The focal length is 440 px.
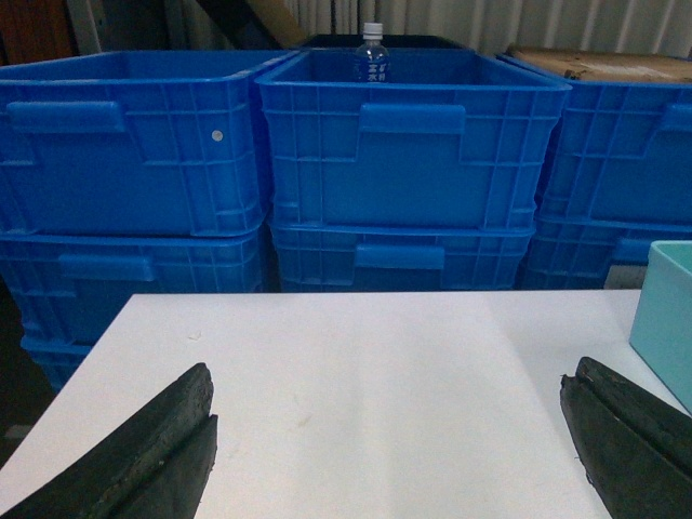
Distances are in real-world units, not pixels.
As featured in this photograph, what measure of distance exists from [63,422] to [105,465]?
341 millimetres

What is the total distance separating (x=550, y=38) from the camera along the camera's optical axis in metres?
1.81

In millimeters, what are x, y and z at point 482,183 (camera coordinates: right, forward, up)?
(138, 477, 96)

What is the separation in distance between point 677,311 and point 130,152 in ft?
1.66

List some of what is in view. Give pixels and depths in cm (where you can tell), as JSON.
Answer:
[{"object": "blue box", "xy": [665, 314], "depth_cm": 36.0}, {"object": "water bottle", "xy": [373, 55]}]

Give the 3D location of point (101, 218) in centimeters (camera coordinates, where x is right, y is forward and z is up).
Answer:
(-27.4, 46.9, 5.6)

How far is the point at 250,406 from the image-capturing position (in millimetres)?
350

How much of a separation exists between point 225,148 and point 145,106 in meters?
0.08

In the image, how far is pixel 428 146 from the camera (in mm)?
454

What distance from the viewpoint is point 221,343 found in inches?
16.44

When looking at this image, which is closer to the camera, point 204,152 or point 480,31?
point 204,152

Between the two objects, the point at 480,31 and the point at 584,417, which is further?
the point at 480,31

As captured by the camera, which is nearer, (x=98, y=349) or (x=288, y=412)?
(x=288, y=412)

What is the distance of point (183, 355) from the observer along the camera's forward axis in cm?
40.3

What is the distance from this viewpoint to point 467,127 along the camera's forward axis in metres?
0.44

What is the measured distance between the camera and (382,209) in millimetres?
495

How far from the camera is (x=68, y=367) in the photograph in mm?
564

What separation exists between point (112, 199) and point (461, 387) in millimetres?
393
